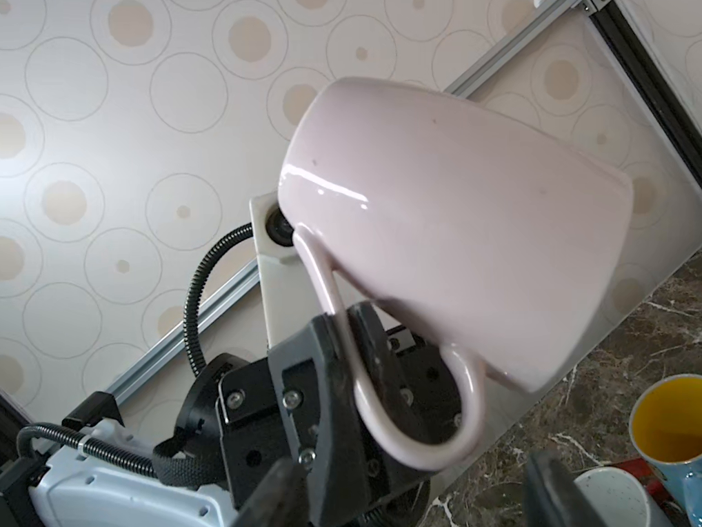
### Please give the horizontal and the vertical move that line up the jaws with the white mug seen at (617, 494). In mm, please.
right by 180 mm; down by 302 mm

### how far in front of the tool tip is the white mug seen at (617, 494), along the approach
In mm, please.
about 195 mm

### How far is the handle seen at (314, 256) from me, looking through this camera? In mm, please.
about 150 mm

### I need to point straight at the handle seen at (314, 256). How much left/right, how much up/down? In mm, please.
left by 31 mm; up by 8 mm

